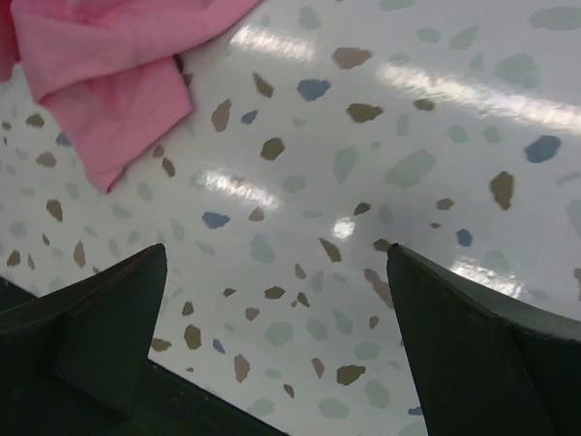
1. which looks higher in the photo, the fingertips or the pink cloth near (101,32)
The pink cloth near (101,32)
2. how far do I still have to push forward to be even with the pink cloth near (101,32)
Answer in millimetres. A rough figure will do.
117 mm
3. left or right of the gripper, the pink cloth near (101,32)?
Left
